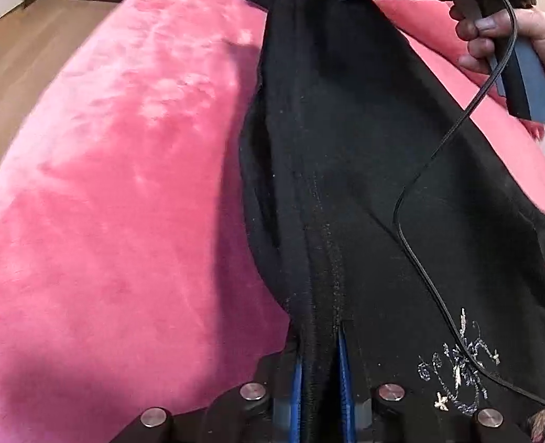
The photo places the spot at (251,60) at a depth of 32 centimetres.
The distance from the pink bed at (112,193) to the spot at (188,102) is 11 centimetres.
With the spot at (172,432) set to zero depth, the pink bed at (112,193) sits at 12 centimetres.
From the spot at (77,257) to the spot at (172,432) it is 13 centimetres.
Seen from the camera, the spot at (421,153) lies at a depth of 22 centimetres.
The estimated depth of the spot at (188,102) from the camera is 25 centimetres.
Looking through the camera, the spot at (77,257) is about 15 centimetres away.
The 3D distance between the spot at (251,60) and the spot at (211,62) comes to 5 centimetres.
